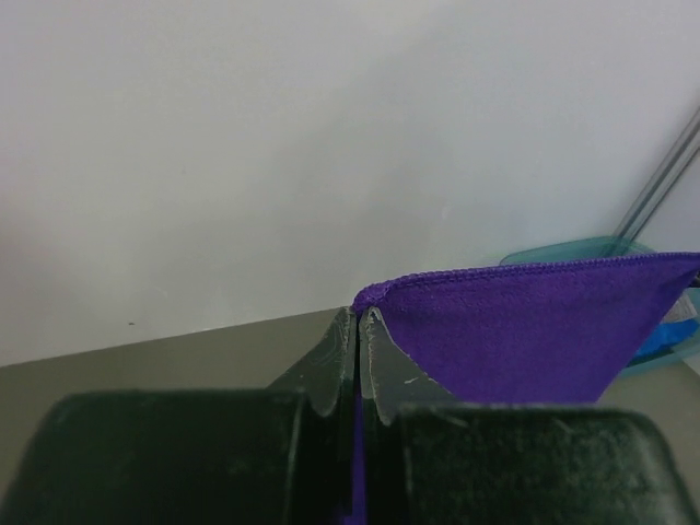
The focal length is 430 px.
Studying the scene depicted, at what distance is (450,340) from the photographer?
191mm

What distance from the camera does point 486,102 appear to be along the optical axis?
51.6cm

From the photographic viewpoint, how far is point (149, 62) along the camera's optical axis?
36.5 cm

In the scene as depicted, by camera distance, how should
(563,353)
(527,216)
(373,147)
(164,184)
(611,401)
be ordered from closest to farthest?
(563,353) < (164,184) < (373,147) < (611,401) < (527,216)

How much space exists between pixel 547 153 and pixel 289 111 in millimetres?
387

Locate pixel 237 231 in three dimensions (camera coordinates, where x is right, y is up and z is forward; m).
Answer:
(-0.141, 0.038, 0.512)

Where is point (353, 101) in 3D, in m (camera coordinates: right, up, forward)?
(-0.002, 0.173, 0.455)

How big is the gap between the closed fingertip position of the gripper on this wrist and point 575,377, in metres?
0.18

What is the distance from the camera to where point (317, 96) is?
17.24 inches

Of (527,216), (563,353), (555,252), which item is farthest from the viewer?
(555,252)

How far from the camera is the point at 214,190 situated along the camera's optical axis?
0.47 m

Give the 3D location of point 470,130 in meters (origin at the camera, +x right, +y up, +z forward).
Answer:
(0.145, 0.167, 0.537)

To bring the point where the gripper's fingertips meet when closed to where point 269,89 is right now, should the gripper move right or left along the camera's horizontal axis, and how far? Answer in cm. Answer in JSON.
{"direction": "left", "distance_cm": 8.5}

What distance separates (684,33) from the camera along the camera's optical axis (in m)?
0.56

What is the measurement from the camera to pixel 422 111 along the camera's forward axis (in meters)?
0.49

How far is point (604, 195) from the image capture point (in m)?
0.73

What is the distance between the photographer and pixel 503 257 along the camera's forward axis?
74.1 cm

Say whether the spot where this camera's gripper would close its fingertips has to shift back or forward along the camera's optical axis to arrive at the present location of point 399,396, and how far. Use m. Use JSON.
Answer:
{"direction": "back", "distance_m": 0.072}

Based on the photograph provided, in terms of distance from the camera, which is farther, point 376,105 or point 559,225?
point 559,225

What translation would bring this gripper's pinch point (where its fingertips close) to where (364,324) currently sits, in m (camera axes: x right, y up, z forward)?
(0.002, 0.001, -0.022)

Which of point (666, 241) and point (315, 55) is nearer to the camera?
point (315, 55)

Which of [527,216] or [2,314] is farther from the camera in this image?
[527,216]

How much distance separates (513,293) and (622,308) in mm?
99

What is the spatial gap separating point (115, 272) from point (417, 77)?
1.330ft

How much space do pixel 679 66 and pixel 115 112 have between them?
0.71 meters

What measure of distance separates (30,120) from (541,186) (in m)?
0.64

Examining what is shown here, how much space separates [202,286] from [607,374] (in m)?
0.45
